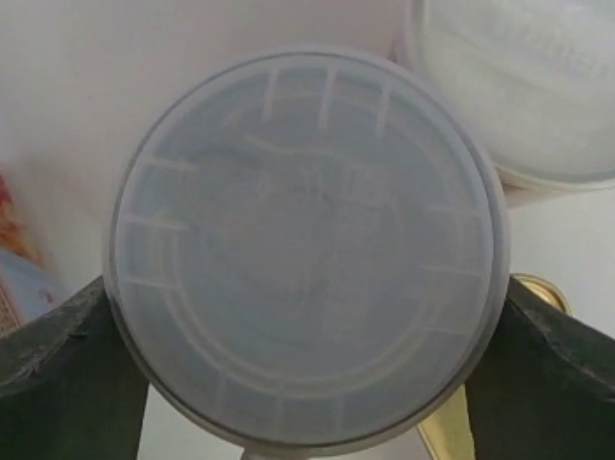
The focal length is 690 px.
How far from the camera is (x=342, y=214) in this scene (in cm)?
11.0

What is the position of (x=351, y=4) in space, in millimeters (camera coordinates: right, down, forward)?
(17, -85, 255)

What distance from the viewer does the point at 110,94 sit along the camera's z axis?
0.256m

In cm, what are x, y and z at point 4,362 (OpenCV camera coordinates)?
(-3.9, 1.7, 9.0)

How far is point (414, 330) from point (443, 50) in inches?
2.16

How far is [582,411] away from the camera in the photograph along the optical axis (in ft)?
0.267

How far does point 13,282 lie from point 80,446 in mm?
126

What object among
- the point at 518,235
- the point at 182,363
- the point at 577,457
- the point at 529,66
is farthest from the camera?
the point at 518,235

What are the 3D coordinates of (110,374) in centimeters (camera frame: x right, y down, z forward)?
(-3.1, 2.2, 10.9)

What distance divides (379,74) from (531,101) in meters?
0.036

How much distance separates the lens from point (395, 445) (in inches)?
9.80

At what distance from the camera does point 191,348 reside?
109mm

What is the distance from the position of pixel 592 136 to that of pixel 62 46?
20.1 cm

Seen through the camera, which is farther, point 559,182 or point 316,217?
point 559,182

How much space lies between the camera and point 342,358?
109mm

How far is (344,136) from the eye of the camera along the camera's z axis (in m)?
0.111

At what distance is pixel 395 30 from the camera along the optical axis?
0.255 metres

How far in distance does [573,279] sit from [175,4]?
0.589ft

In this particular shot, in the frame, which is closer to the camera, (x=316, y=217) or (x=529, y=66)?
(x=316, y=217)

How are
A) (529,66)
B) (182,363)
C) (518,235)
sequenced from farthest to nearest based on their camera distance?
(518,235), (529,66), (182,363)

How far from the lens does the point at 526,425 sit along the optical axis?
10.3 centimetres

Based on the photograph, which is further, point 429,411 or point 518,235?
point 518,235

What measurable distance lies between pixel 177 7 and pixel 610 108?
17.7cm
